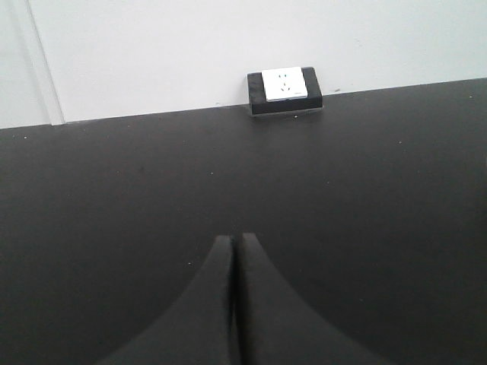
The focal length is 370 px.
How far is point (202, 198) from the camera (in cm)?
48.5
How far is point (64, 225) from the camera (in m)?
0.453
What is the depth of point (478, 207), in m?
0.412
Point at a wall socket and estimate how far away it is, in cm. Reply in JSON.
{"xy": [284, 84], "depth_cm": 79.9}
